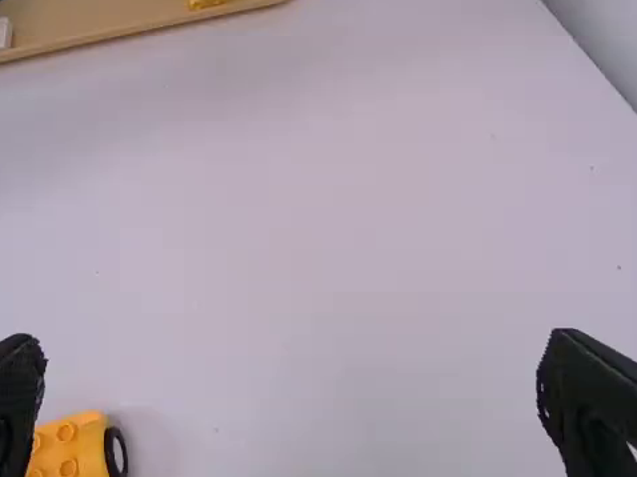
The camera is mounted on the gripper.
To extend this photo's scene beyond the gripper, continuing away from the dark wheel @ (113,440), should I add canvas on the left or right edge? -> Right
Is the dark wheel neither left of the centre nor in the exact middle of the photo? -> No
